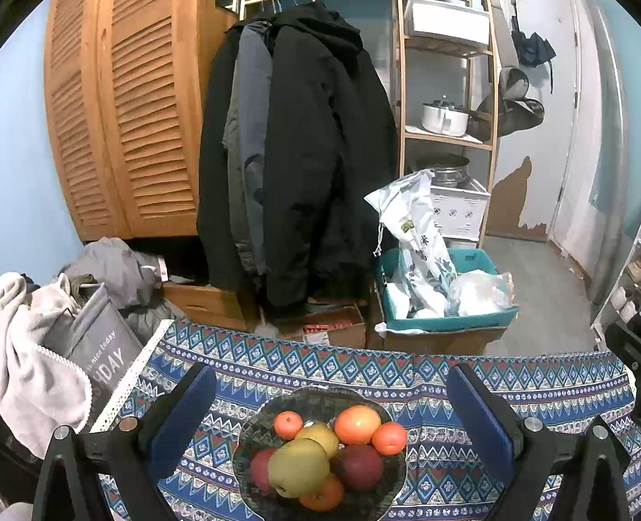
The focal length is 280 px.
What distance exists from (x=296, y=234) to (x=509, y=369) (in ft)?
1.728

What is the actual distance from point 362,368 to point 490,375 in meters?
0.245

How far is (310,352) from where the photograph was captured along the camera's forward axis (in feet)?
1.620

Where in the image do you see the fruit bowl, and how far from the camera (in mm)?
(259, 436), 359 mm

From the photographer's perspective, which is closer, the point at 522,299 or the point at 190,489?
the point at 190,489

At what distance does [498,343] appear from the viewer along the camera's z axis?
898mm

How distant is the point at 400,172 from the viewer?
759 mm

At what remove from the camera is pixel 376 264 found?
744 mm

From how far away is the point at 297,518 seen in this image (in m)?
0.255

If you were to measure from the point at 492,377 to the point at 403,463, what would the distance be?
24.9 cm

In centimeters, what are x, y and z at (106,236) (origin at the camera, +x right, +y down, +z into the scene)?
(-82.6, -11.3, 84.2)

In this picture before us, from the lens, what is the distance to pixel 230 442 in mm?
367

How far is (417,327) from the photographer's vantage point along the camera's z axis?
0.591 m

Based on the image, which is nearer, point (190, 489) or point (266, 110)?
point (190, 489)

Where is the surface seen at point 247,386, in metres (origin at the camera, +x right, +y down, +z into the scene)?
(-0.134, 0.225, 0.457)

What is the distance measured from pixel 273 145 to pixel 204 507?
0.658 meters

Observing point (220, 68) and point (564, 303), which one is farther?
point (564, 303)

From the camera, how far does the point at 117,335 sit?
1.737 ft
